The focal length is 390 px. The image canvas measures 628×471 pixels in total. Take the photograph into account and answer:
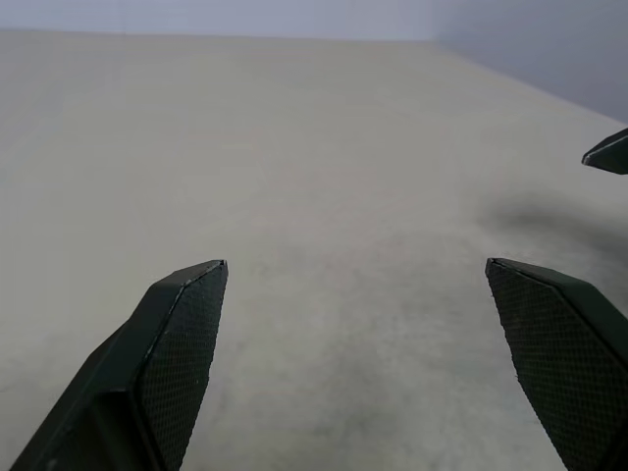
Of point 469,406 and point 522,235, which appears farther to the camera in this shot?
point 522,235

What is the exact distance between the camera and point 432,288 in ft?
0.761

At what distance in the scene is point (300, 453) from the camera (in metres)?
0.155

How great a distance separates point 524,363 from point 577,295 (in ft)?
0.071

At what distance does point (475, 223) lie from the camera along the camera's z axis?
28.9 centimetres

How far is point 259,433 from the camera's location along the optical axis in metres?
0.159

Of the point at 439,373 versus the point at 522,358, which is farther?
the point at 439,373

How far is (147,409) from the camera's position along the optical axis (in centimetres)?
6.0

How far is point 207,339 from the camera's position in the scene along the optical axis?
0.087 m

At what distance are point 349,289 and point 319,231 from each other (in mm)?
54

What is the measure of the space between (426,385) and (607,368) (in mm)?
136

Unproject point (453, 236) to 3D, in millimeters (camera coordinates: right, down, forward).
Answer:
(100, -2, 272)

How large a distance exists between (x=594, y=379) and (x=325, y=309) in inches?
6.12

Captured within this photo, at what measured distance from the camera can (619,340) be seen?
0.202ft

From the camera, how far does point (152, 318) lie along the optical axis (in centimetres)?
6.7

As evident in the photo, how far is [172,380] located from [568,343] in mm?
72

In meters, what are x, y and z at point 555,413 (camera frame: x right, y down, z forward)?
(0.047, 0.034, 0.073)

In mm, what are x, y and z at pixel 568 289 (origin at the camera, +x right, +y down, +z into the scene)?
(49, 10, 73)

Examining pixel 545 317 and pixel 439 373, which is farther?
pixel 439 373

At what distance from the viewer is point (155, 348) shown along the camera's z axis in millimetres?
63

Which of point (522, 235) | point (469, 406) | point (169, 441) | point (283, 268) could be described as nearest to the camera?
point (169, 441)

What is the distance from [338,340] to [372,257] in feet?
0.223

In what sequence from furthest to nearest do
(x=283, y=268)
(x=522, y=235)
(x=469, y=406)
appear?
(x=522, y=235), (x=283, y=268), (x=469, y=406)
